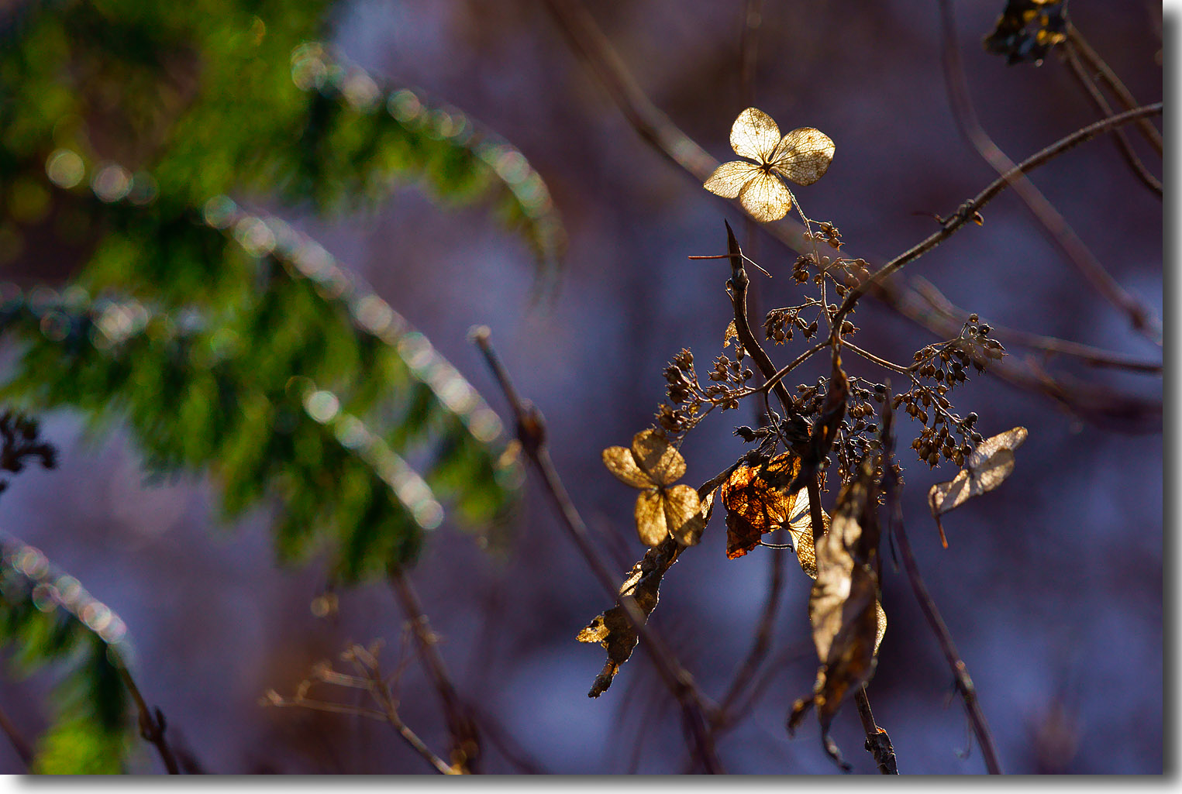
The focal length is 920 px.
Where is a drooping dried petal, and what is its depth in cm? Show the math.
Location: (976, 474)
Edge pixels: (932, 517), (1025, 427)
Size in pixels = sqrt((1025 - 932)**2 + (517 - 427)**2) = 129 px
True size ~ 2.9 cm
Distance from the camera = focal length * true size / size in pixels = 920 * 2.9 / 129 = 20.7 cm
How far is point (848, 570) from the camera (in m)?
0.18
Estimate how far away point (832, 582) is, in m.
0.17
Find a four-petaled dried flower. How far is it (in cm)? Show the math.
Location: (770, 164)
Edge pixels: (711, 191), (826, 135)
Size in pixels = sqrt((826 - 711)**2 + (191 - 135)**2) = 128 px
True size ~ 3.1 cm
Distance from the camera = focal length * true size / size in pixels = 920 * 3.1 / 128 = 22.3 cm
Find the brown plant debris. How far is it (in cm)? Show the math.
Location: (846, 604)
Edge pixels: (831, 757), (866, 455)
Size in pixels = sqrt((866 - 831)**2 + (757 - 455)**2) = 304 px
True size ~ 5.7 cm
Distance from the camera = focal length * true size / size in pixels = 920 * 5.7 / 304 = 17.2 cm
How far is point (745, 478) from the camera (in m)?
0.23
